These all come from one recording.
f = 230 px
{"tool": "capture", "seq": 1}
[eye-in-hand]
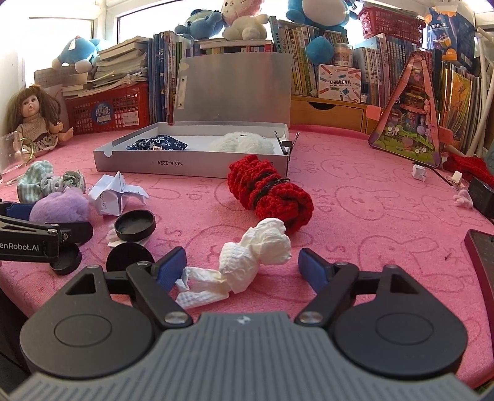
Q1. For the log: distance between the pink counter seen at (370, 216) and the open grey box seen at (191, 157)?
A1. Somewhere around 8.6 inches.

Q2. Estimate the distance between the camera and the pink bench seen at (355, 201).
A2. Somewhere near 9.6 inches.

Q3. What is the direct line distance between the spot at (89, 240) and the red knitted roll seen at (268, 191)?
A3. Around 6.6 inches, point to point.

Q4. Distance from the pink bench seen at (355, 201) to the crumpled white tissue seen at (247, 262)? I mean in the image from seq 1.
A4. Around 7.0 inches, point to point.

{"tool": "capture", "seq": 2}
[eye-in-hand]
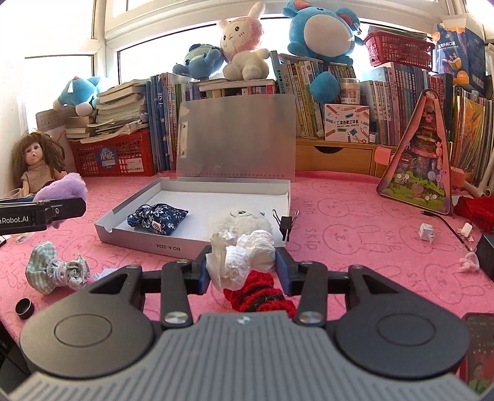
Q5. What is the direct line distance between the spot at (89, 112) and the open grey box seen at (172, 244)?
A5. Just about 24.5 inches.

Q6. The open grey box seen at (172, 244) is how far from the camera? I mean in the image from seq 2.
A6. Its depth is about 11.1 inches.

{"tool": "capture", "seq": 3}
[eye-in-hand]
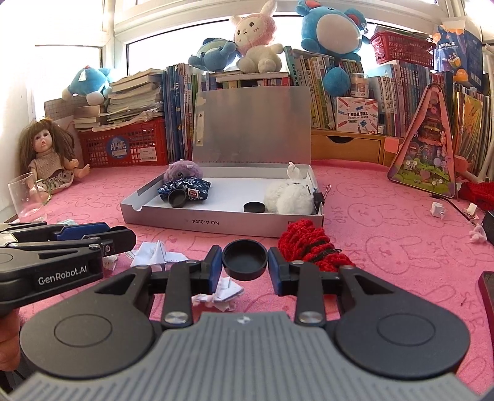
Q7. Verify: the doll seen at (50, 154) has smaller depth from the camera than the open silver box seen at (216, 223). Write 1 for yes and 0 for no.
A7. 0

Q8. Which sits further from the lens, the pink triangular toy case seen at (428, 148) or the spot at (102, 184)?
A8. The spot at (102, 184), it's more distant.

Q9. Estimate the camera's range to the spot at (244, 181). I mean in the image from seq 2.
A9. Estimated at 18.5 inches.

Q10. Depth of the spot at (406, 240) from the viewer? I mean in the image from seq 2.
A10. I'd say 11.4 inches.

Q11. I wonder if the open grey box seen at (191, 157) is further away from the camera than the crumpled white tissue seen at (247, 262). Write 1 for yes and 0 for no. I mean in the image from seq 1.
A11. 1

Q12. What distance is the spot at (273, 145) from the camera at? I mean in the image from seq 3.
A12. Looks like 22.5 inches.

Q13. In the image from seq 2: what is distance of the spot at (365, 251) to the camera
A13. About 11.2 inches.

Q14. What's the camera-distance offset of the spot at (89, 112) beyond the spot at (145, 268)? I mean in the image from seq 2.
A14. The spot at (89, 112) is farther by 12.8 inches.

